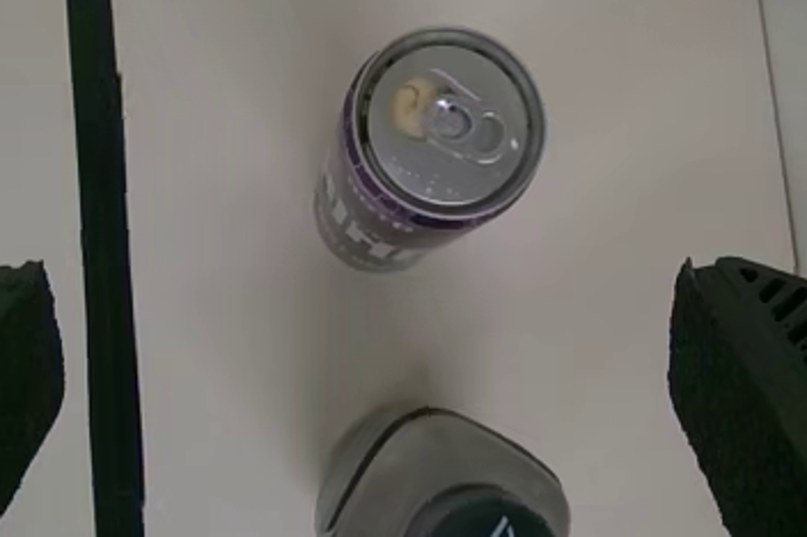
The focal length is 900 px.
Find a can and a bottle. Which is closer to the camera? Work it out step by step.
Can: pixel (441, 127), depth ≈ 24.6 cm
Bottle: pixel (441, 517), depth ≈ 22.1 cm
Depths: 22.1 < 24.6
Closer: bottle
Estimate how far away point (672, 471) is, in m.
0.401
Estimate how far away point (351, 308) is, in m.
0.385
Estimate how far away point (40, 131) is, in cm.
37.2
